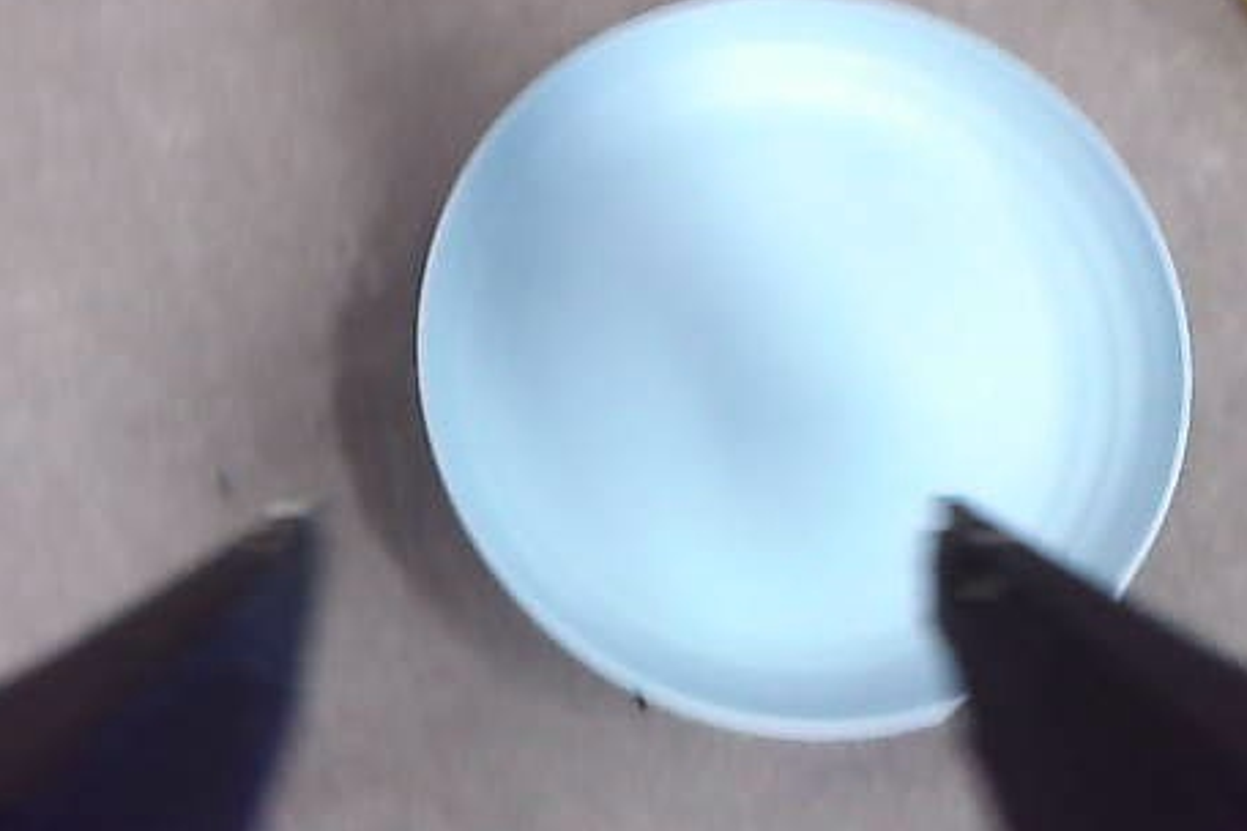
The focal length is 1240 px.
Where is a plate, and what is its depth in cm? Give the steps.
Position in the image: (788, 269)
Edges: (496, 576), (1097, 134)
Size in pixels = sqrt((1097 - 496)**2 + (576 - 134)**2) = 746 px
Physical size ~ 20.4 cm
Depth = focal length * physical size / size in pixels = 1240 * 20.4 / 746 = 33.9 cm
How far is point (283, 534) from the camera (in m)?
0.122
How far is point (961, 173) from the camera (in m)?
0.363
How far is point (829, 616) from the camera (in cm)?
32.0
